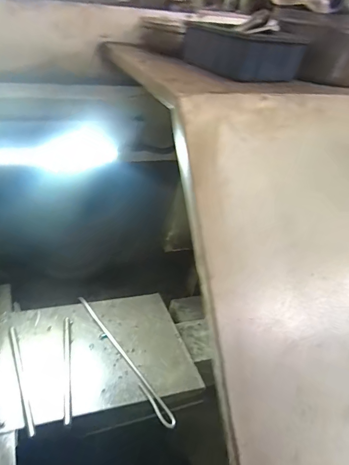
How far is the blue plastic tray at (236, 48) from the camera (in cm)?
46.4
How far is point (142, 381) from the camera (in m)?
0.776
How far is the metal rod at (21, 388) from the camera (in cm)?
69.8
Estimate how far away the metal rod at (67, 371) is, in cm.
73.0
